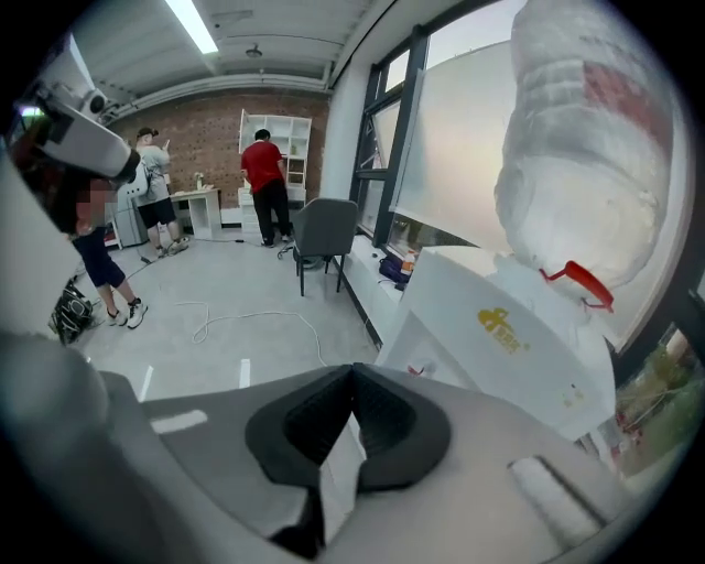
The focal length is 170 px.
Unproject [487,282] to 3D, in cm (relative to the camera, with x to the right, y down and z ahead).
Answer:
(13.3, 0.1, 13.8)

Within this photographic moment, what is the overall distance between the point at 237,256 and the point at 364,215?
5.546 ft

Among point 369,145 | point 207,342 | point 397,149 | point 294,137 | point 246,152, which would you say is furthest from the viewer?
point 294,137

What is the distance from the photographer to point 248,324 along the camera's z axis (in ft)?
3.381

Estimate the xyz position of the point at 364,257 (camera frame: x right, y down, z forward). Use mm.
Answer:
(87, -196, 1327)

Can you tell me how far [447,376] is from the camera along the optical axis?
0.653 feet

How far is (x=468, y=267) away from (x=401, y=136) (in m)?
1.484

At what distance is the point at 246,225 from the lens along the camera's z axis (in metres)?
2.195

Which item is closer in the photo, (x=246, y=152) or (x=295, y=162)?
(x=246, y=152)

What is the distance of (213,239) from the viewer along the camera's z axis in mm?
2100

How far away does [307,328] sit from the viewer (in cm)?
111.3

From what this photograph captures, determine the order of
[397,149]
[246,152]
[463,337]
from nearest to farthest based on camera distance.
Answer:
[463,337], [397,149], [246,152]

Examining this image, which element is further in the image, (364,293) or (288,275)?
(288,275)

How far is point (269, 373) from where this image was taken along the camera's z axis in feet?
2.585

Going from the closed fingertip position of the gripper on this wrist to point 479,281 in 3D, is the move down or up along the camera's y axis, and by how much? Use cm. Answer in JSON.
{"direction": "up", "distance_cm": 5.3}

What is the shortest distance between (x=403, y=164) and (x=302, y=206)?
5.938 ft

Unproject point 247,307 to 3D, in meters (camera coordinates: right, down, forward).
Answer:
(-0.821, 0.205, 1.156)

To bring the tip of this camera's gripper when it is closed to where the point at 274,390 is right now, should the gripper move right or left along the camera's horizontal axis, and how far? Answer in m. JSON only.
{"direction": "left", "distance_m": 0.030}

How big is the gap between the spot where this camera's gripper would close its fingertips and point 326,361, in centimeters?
93.6

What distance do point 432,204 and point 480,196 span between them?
350 millimetres

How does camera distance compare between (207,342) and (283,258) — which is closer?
(207,342)

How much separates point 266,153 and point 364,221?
1.454 metres

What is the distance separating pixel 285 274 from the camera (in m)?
1.622

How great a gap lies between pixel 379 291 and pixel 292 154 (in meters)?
2.735

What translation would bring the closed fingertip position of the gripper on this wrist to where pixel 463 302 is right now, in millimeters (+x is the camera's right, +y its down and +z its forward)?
(129, -30, 58)

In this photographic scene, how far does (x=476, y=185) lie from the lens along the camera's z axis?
0.682 meters

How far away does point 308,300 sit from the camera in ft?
4.476
